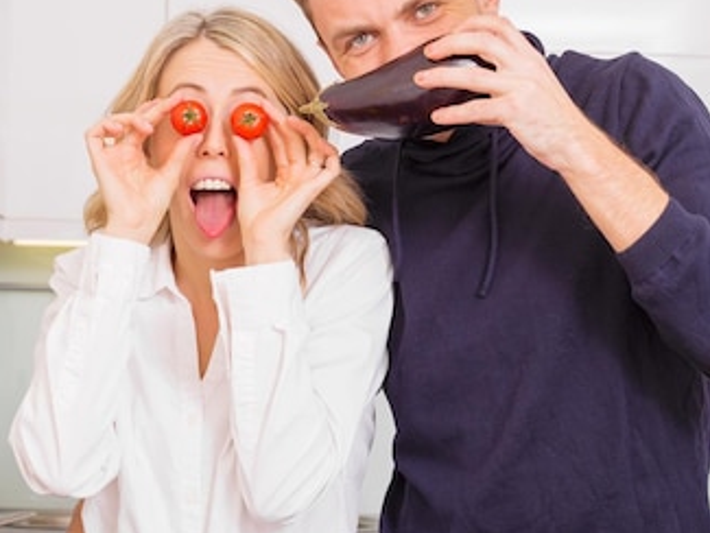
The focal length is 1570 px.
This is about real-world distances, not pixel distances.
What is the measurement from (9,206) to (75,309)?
201 cm

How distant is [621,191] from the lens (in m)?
1.52

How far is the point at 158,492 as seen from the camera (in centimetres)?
172

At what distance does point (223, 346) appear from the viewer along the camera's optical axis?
1.64 metres

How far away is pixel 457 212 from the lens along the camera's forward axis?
6.04 ft

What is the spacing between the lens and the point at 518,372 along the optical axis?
1.73 metres

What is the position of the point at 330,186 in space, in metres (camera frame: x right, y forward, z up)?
(-0.03, 1.87, 0.09)

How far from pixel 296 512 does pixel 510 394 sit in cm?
29

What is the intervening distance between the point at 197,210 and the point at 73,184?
1843mm

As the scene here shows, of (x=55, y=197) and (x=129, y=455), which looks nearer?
(x=129, y=455)

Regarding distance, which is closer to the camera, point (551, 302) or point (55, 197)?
point (551, 302)

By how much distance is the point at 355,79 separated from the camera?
1697 mm

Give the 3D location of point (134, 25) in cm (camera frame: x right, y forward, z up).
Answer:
(-51, 364, 55)

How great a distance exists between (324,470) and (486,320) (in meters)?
0.28

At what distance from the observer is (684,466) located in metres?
1.72

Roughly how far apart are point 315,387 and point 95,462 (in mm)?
250

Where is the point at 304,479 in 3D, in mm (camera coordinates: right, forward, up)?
(-51, 1581, -216)

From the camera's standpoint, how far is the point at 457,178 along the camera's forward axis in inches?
73.5

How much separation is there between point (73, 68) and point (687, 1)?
1438 millimetres

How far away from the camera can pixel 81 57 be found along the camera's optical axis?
365 cm
